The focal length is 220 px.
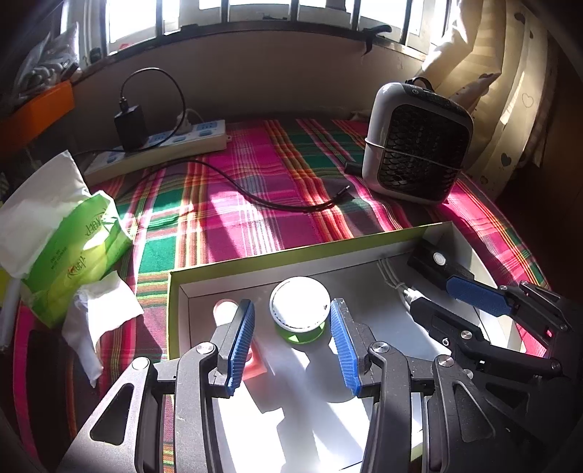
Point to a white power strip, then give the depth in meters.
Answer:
[164, 149], 0.266 meters

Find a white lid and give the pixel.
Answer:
(300, 308)

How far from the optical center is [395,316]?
0.15 metres

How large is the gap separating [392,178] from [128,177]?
35.8 cm

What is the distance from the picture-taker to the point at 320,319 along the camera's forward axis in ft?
0.39

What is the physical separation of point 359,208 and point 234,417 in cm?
21.3

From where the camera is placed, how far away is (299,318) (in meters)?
0.12

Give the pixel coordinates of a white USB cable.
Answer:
[397,284]

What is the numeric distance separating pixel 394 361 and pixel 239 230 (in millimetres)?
164

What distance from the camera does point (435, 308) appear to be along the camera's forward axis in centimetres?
11.2

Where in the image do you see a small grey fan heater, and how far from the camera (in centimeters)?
[415,146], 18.5 centimeters

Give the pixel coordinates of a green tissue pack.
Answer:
(69, 240)

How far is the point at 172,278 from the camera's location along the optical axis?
12.7 centimetres

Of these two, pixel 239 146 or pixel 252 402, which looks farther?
pixel 239 146

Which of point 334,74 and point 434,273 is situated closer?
point 434,273

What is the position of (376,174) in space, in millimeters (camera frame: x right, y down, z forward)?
(90, -78, 218)

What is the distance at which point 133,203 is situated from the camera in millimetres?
222

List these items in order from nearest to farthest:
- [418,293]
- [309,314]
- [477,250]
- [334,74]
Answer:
[309,314]
[418,293]
[477,250]
[334,74]

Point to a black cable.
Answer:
(273, 205)

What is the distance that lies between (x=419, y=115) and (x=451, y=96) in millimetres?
350

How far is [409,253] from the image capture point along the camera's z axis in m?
0.19

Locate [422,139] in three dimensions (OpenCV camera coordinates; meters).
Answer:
(0.131, -0.107, 0.177)

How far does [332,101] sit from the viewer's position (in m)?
0.43
